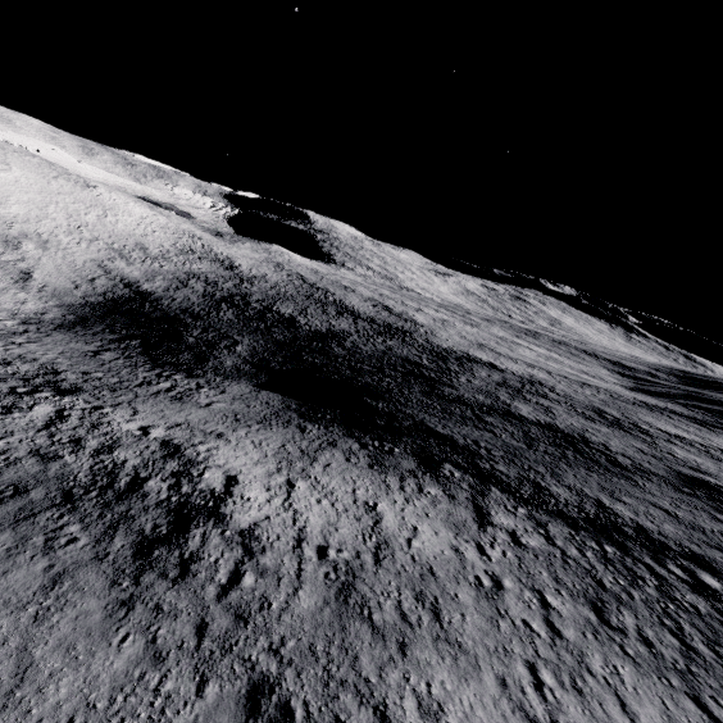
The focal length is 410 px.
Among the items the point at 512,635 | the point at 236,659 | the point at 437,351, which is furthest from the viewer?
the point at 437,351

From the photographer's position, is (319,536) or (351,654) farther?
(319,536)

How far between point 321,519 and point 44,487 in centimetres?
1036

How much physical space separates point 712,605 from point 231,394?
33.7 meters

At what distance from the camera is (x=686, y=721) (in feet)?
34.9

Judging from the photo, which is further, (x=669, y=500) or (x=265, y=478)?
(x=669, y=500)

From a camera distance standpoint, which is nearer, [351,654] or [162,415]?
[351,654]

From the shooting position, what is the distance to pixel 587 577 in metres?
16.6

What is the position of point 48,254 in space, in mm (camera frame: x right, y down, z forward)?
(-49222, -16604, 65617)

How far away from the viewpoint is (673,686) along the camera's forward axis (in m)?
11.7

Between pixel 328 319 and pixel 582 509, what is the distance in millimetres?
59221

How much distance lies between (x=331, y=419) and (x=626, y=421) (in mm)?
38597

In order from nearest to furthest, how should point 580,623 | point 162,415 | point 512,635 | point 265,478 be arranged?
1. point 512,635
2. point 580,623
3. point 265,478
4. point 162,415

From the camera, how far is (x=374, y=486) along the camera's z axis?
2142cm

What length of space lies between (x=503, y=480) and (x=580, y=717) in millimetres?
15911

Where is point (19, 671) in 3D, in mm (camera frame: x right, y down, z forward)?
(-6936, 6315, 8194)

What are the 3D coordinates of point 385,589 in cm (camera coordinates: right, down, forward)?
(79, 754, 1326)

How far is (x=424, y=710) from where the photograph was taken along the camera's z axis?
9.25 m

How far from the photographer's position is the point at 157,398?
31.4 m

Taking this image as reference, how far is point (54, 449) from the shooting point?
61.0ft

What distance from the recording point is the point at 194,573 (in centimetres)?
1215

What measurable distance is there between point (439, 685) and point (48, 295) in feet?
221

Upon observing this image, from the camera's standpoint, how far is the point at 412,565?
48.9 ft
